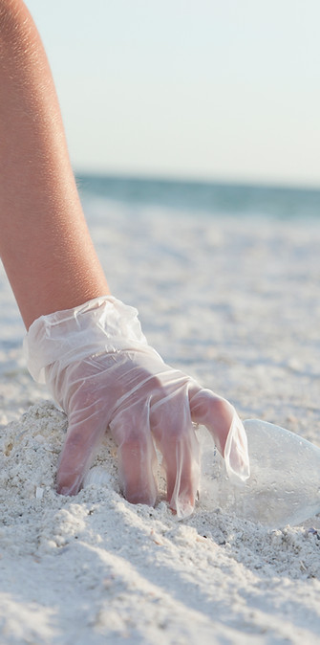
Could you tell me the width of the transparent plastic glove located at (128, 403)? Use inches. No need to be exact. Approx. 4 inches.
Need depth of the transparent plastic glove located at (128, 403) from the camera. Use inches. No need to be exact. Approx. 25 inches.
